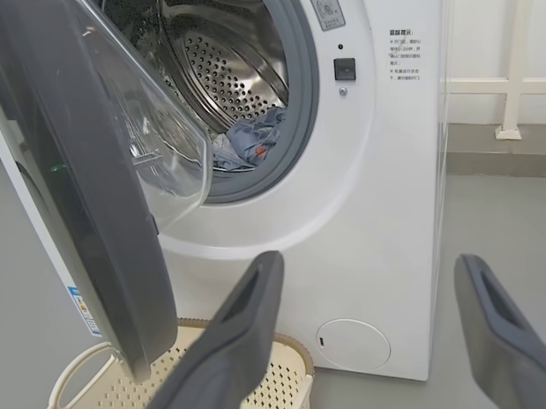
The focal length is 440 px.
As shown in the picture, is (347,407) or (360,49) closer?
(360,49)

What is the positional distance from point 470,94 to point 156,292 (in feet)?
3.399

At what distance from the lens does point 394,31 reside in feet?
1.223

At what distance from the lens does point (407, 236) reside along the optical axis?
0.472 m

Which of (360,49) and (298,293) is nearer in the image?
(360,49)

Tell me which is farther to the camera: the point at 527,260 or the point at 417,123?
the point at 527,260

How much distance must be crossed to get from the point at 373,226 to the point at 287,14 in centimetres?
23.9

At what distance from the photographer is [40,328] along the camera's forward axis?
878 millimetres

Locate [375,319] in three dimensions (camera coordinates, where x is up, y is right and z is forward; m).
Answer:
(-0.149, 0.132, 0.554)

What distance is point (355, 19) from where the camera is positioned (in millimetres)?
393

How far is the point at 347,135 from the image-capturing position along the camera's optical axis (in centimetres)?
45.6

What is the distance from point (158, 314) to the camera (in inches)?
10.44

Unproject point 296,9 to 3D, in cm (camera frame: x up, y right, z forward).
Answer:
(18.5, 2.3, 41.0)

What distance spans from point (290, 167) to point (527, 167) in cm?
90.7

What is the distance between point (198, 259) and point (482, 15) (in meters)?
0.892

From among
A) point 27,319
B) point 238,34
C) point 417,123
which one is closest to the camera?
point 417,123

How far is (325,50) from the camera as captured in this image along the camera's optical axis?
42.1cm

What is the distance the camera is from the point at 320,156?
0.483 meters

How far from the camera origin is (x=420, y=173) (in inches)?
16.89

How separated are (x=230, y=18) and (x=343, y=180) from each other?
1.313ft

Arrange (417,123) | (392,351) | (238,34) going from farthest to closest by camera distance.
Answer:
(238,34) > (392,351) > (417,123)

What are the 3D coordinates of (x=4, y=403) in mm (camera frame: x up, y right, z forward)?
(-299, -398, 733)

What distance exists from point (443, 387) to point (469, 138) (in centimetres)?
80.4
